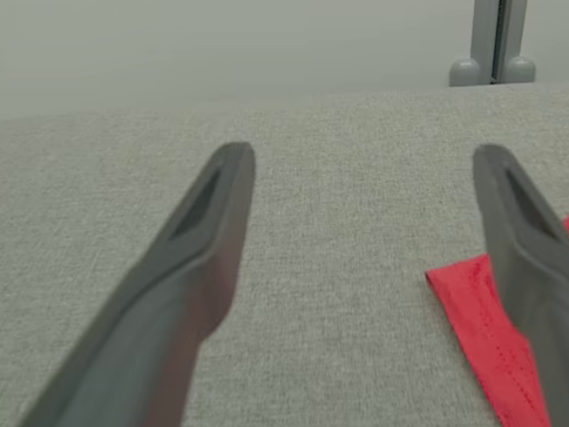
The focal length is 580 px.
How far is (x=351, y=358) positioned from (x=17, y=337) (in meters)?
0.142

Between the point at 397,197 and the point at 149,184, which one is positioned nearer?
the point at 397,197

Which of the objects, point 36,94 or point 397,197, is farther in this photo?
point 36,94

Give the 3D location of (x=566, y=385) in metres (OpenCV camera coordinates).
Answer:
(0.033, 0.021, 0.067)

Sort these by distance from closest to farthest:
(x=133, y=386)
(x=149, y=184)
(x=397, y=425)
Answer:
(x=133, y=386), (x=397, y=425), (x=149, y=184)

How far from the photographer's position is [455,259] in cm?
25.8

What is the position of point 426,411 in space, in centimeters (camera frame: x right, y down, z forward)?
(5.0, 6.9, 21.0)

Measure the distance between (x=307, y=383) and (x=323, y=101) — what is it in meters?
0.230

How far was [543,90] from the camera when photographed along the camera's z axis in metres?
0.385

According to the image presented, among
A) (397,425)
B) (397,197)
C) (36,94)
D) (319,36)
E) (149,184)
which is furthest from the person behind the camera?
(36,94)

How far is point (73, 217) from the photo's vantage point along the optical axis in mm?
331

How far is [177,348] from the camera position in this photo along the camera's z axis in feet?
0.247

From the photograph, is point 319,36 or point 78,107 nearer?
point 319,36

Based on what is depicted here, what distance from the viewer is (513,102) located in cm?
37.4

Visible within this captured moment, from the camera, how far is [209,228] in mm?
84

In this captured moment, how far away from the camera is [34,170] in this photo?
38.4 cm

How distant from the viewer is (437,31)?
0.667 meters

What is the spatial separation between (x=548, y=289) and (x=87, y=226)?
0.934ft

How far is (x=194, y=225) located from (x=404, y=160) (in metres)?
0.256

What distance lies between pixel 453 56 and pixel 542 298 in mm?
672

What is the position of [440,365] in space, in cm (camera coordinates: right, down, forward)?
(5.9, 5.7, 22.2)

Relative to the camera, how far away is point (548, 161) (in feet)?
1.006

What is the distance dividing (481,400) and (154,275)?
166 millimetres
